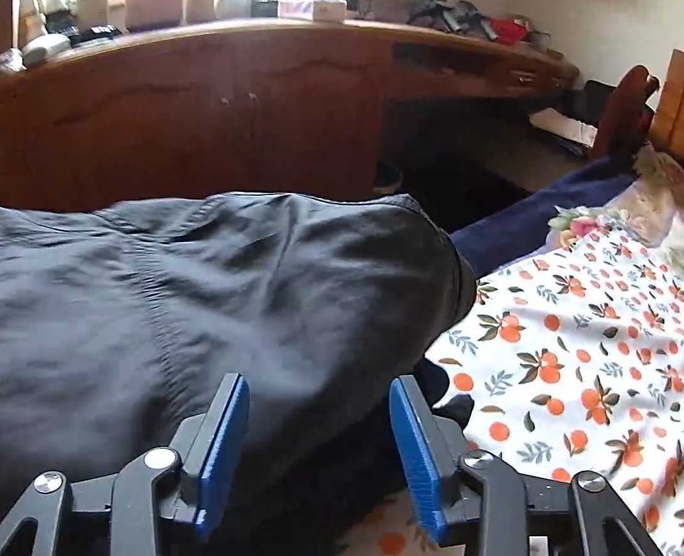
| the orange-flower bed sheet at (607, 373) z distance from camera | 27 centimetres. |
| point (641, 281) z distance from camera | 41 centimetres. |
| point (273, 161) z distance from camera | 76 centimetres. |
